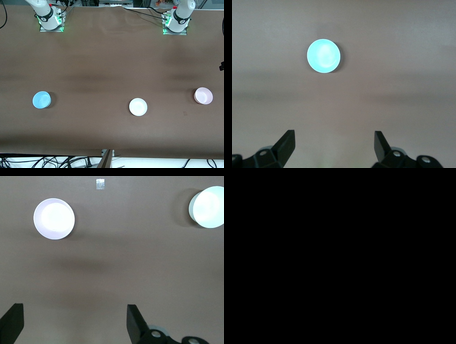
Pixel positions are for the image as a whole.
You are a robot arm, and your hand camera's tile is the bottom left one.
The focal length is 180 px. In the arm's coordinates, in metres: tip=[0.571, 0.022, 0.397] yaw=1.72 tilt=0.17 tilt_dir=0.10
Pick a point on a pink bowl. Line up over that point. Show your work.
Pink bowl: pixel (55, 219)
Where the gripper would land: (84, 228)
Gap right in the image ≈ -0.094 m
Gap up in the image ≈ 0.032 m
Image right, in the arm's axes = (cos(yaw), sin(yaw)) = (cos(1.72), sin(1.72)) = (-0.149, 0.989)
Image up, in the arm's axes = (-sin(yaw), cos(yaw)) = (-0.989, -0.149)
Move = gap right × image right + gap up × image up = -0.094 × (-0.149, 0.989) + 0.032 × (-0.989, -0.149) = (-0.018, -0.098) m
New position = tip + move = (0.571, 0.022) + (-0.018, -0.098) = (0.553, -0.076) m
Distance to move = √((-0.018)² + (-0.098)²) = 0.100 m
Lined up already (within 0.02 m)? 0.100 ≥ 0.02, so no
